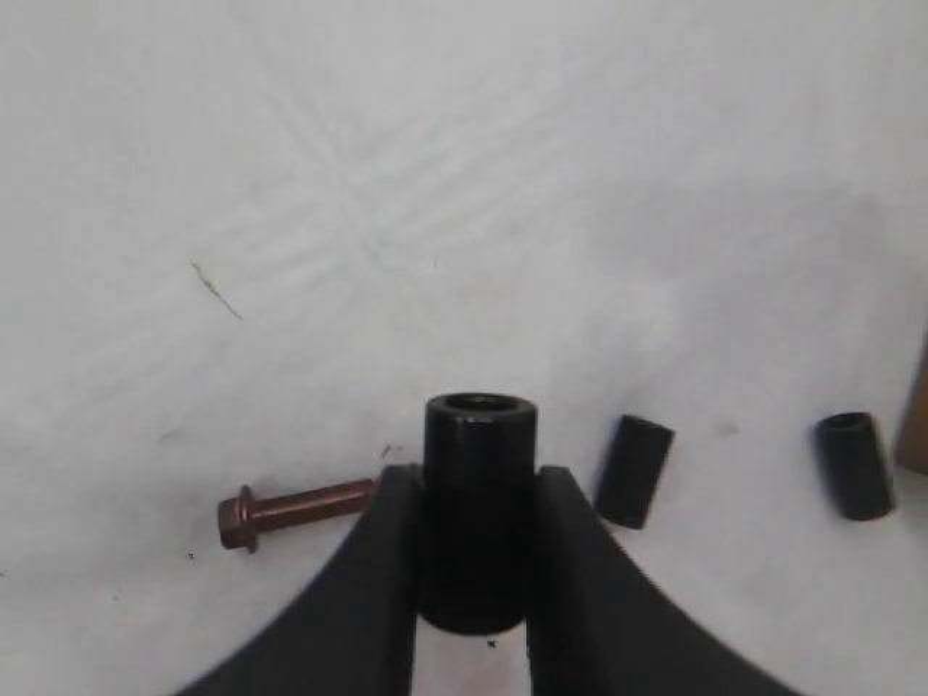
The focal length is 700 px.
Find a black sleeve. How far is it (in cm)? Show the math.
Location: (479, 508)
Endpoints: (475, 636), (482, 394)
Apparent size = sqrt((482 - 475)**2 + (636 - 394)**2) = 242 px
Actual size ~ 3.6 cm
Distance from the camera = focal length * actual size / apparent size = 700 * 3.6 / 242 = 10.4 cm
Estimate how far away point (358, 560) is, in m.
0.08
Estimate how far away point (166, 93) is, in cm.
21.9
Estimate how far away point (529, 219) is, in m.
0.24
